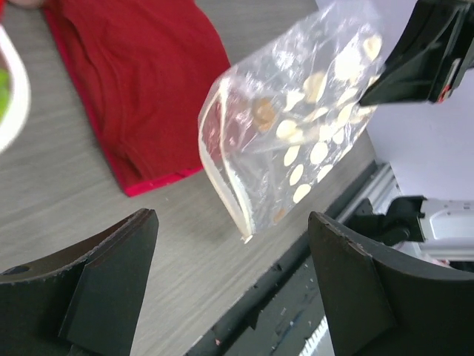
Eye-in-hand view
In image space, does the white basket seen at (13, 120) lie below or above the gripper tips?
above
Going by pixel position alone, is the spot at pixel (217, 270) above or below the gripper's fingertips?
below
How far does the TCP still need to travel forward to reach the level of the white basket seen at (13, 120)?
3.4 in
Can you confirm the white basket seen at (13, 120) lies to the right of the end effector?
no
